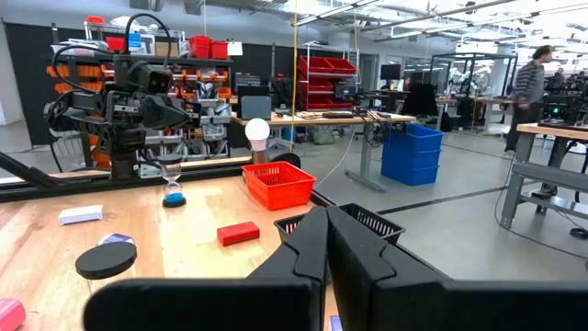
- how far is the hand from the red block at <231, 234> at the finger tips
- 0.382 m
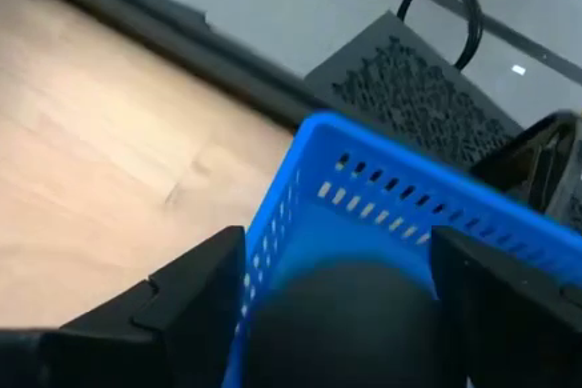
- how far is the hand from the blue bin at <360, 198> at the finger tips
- 0.079 m
